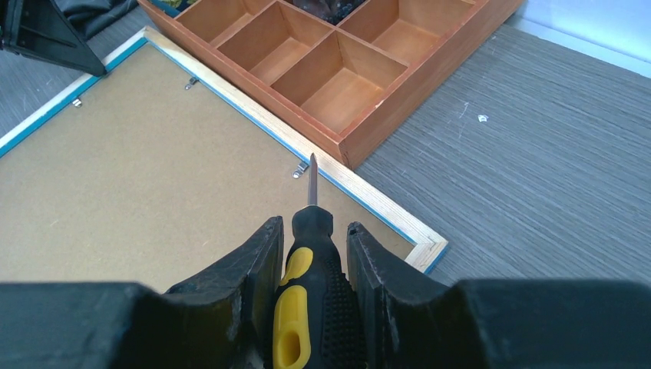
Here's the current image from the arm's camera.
**How do point column 313, row 40 and point column 391, row 210 compare, which is closer to the camera?**
Point column 391, row 210 is nearer the lens.

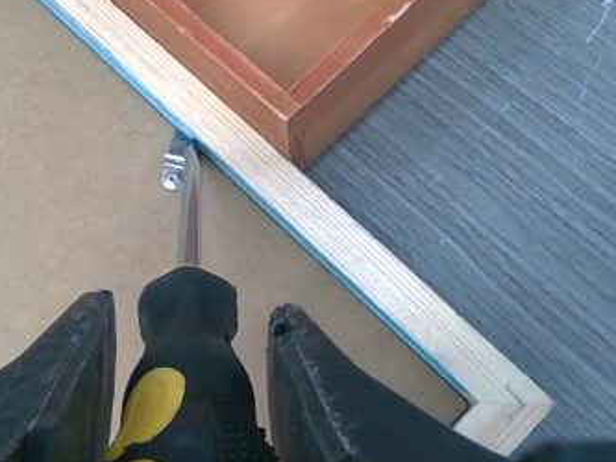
**How do point column 489, row 274 and point column 193, row 363 compare, which is closer to the camera?**
Point column 193, row 363 is nearer the lens.

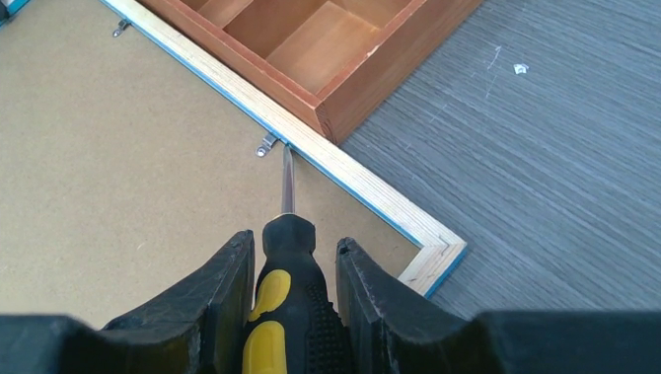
**How do point column 593, row 161 and point column 357, row 20 compare, which is closer to the camera?**
Point column 593, row 161 is nearer the lens.

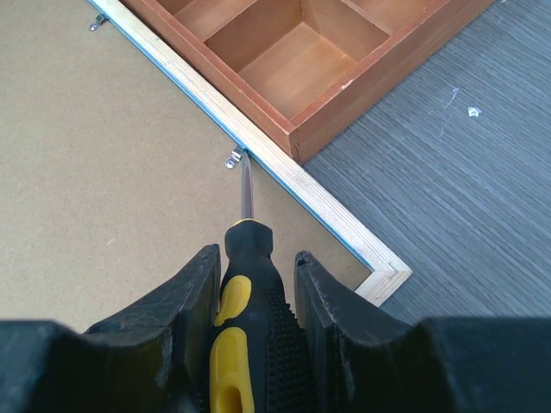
**How do point column 415, row 364 and point column 527, row 248 compare, which is closer to the camera?**
Point column 415, row 364 is nearer the lens.

